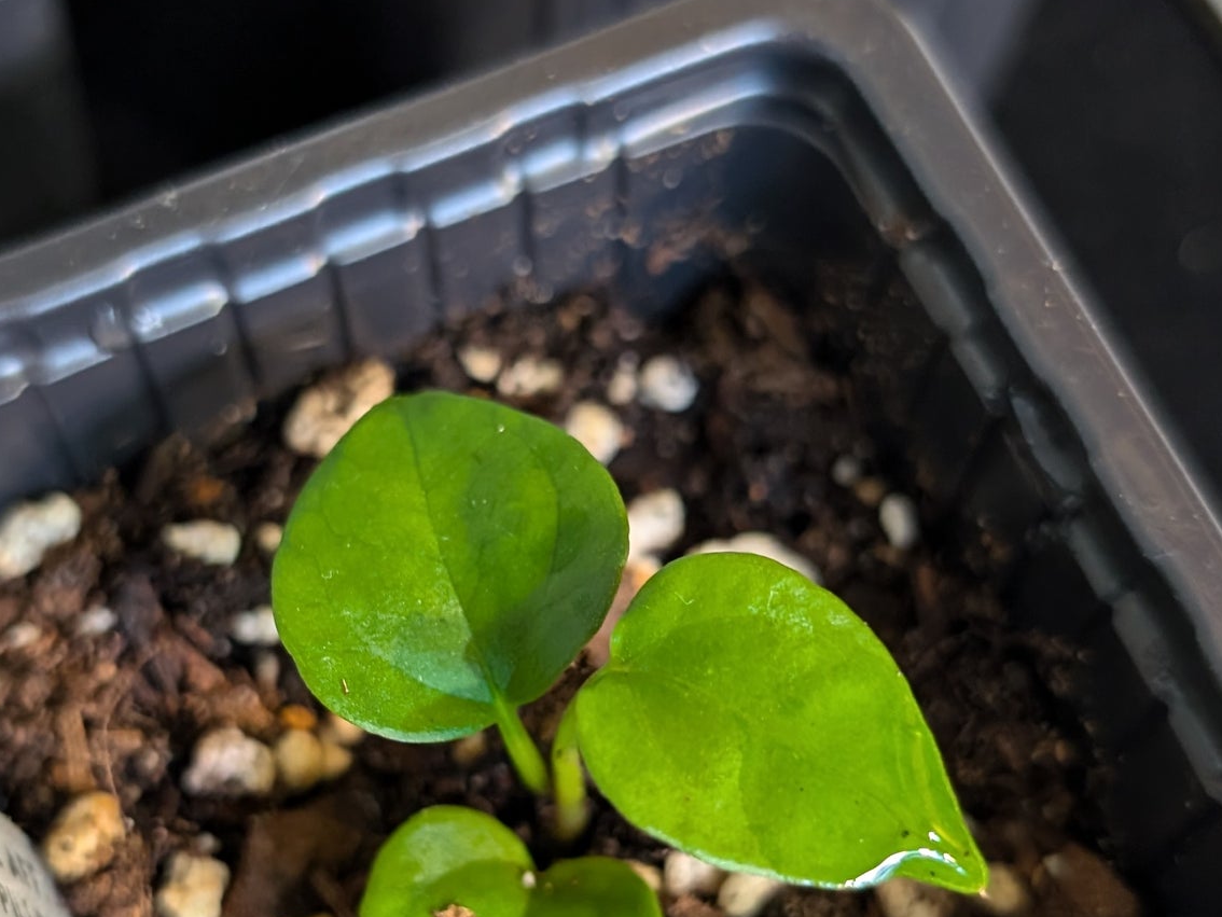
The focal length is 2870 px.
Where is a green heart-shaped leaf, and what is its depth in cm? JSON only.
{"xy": [769, 734], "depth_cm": 18.0}
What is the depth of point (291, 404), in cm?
23.7
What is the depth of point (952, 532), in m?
0.230
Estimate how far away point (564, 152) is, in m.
0.226
